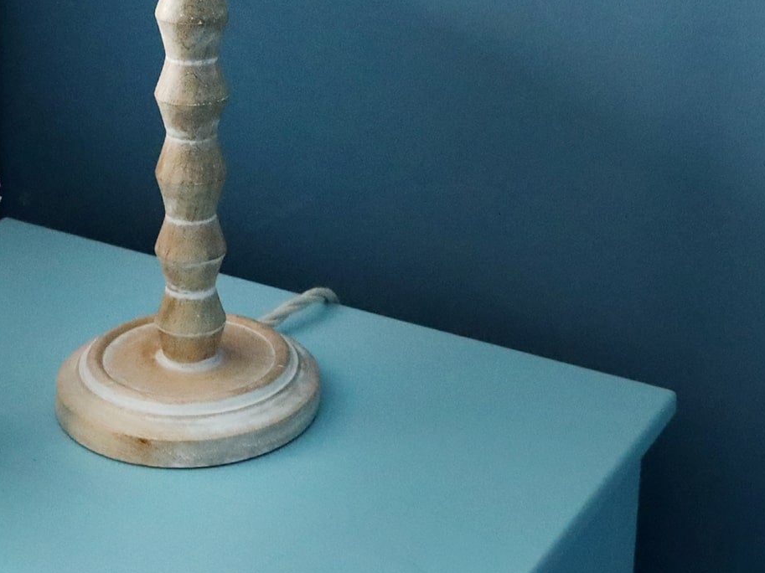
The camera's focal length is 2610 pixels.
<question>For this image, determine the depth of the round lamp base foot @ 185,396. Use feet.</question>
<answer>4.2</answer>
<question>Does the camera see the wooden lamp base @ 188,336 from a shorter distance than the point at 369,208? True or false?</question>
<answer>true</answer>
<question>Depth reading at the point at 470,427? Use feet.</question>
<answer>4.3</answer>
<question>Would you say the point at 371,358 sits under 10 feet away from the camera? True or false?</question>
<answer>true</answer>
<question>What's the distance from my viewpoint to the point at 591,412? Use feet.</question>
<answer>4.4</answer>
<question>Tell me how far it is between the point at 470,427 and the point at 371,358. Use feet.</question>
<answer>0.3</answer>
